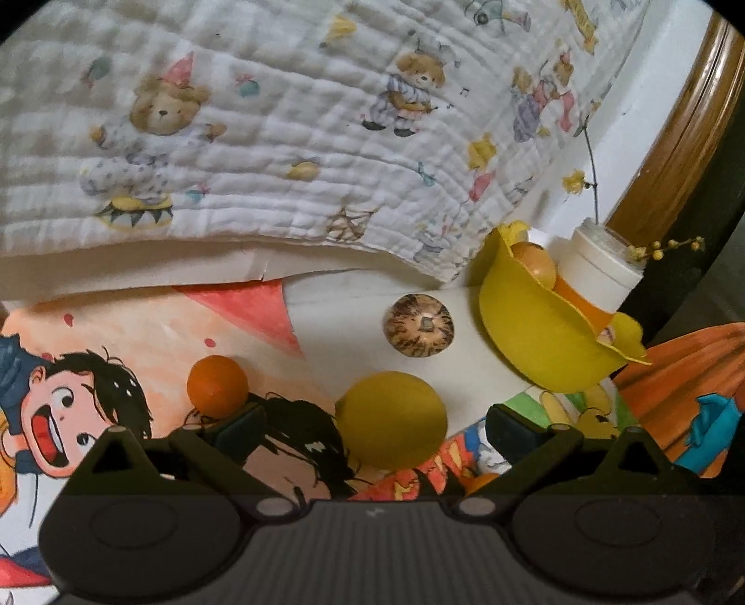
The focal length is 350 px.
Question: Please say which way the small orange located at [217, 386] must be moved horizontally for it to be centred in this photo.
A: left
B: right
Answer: B

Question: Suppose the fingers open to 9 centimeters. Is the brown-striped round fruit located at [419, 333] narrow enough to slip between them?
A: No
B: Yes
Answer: B

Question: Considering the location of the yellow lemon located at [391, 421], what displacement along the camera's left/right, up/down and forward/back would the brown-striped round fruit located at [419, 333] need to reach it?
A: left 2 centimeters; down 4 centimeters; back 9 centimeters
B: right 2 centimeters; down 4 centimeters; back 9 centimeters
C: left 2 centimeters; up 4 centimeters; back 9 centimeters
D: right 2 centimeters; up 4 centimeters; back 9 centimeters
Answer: A

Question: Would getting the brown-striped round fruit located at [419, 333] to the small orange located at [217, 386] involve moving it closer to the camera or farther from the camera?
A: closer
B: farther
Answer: A

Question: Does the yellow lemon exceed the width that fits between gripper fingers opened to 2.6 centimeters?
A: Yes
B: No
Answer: A

